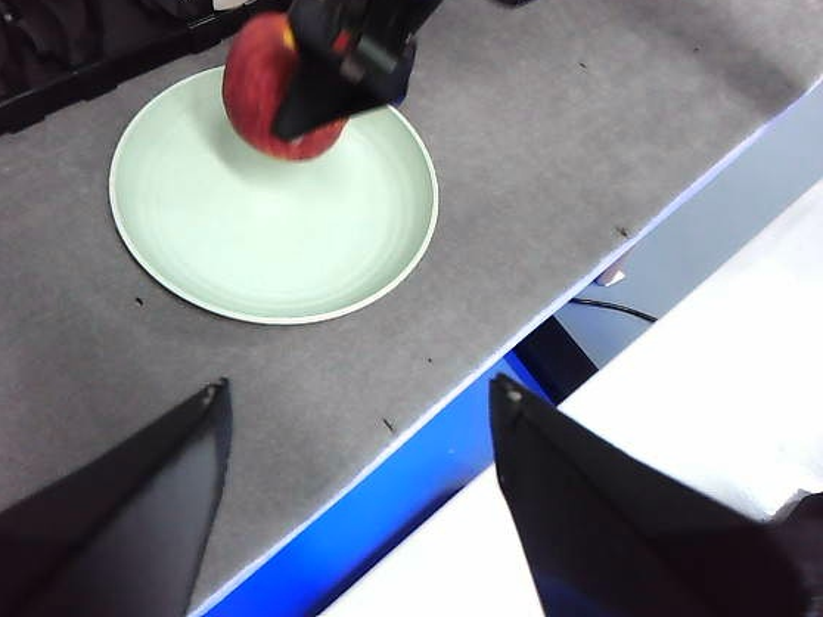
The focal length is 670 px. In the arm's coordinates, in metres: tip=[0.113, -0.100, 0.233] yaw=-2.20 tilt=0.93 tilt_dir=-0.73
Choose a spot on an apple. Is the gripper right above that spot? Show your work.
Apple: pixel (264, 95)
Going straight down, the gripper lands at: (301, 576)
Error right in the picture ≈ -0.034 m
Error up in the picture ≈ 0.227 m
Picture right, in the arm's axes = (cos(yaw), sin(yaw)) = (cos(-2.20), sin(-2.20)) = (-0.589, -0.808)
Picture up, in the arm's axes = (-sin(yaw), cos(yaw)) = (0.808, -0.589)
Move = error right · picture right + error up · picture up = -0.034 · (-0.589, -0.808) + 0.227 · (0.808, -0.589) = (0.203, -0.106) m
Goal = tip + move = (0.113, -0.100) + (0.203, -0.106) = (0.316, -0.206) m
Distance to move = √(0.203² + (-0.106)²) = 0.229 m
Lined up (within 0.02 m)? 0.229 ≥ 0.02, so no
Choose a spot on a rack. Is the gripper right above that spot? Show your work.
Rack: pixel (14, 28)
Going straight down, the gripper lands at: (301, 576)
Error right in the picture ≈ -0.184 m
Error up in the picture ≈ 0.282 m
Picture right, in the arm's axes = (cos(yaw), sin(yaw)) = (cos(-2.20), sin(-2.20)) = (-0.589, -0.808)
Picture up, in the arm's axes = (-sin(yaw), cos(yaw)) = (0.808, -0.589)
Move = error right · picture right + error up · picture up = -0.184 · (-0.589, -0.808) + 0.282 · (0.808, -0.589) = (0.336, -0.017) m
Goal = tip + move = (0.113, -0.100) + (0.336, -0.017) = (0.449, -0.117) m
Distance to move = √(0.336² + (-0.017)²) = 0.336 m
Lined up (within 0.02 m)? 0.336 ≥ 0.02, so no
